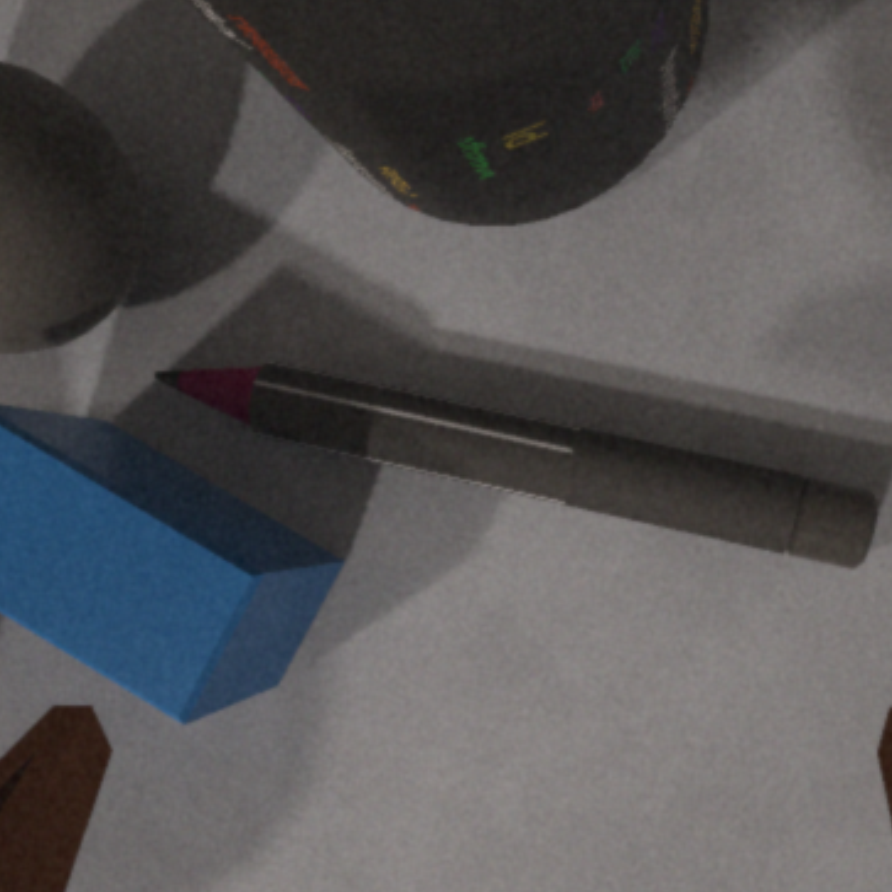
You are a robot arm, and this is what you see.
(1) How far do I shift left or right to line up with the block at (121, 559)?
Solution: 5.5 cm left
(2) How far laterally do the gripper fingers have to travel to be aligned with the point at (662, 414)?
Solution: 2.3 cm right
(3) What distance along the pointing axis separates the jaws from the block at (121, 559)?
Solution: 4.0 cm
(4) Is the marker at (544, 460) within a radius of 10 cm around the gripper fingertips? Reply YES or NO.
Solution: YES
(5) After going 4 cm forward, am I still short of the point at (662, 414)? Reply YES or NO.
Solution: YES
